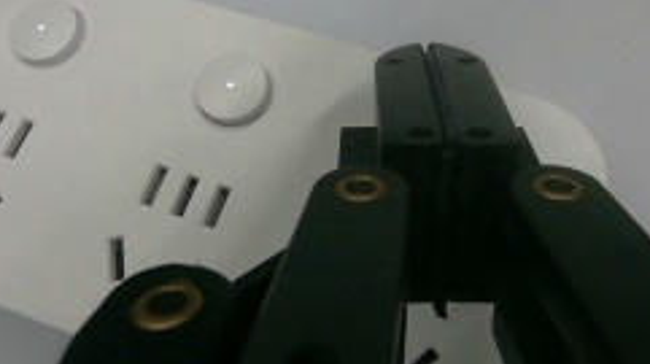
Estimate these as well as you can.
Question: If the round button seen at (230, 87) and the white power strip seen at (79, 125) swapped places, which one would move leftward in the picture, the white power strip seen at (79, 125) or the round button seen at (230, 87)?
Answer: The round button

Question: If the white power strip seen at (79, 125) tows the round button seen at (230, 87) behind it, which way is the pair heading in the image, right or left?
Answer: Left

